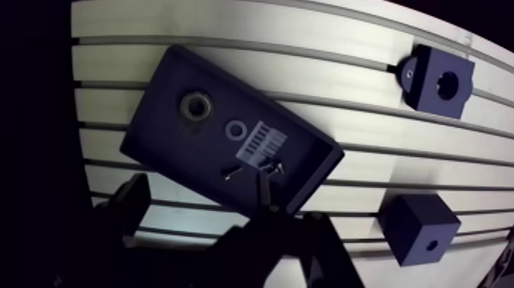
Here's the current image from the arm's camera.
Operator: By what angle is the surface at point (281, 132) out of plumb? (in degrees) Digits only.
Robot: 88
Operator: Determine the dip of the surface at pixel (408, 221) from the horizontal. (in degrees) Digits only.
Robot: 85
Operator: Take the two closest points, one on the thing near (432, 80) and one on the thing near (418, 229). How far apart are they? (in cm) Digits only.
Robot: 12.3
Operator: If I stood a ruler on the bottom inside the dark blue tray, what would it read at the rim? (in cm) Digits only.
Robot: 2.3
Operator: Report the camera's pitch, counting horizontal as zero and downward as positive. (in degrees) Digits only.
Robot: 65
